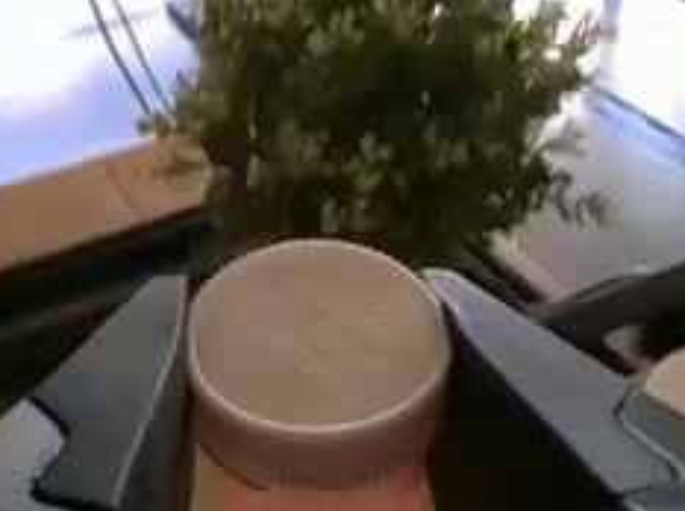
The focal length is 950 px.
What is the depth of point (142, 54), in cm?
268.8
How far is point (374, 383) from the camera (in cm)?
8.8
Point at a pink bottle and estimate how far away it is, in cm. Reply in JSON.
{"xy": [313, 327], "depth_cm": 9.3}
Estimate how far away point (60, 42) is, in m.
2.844
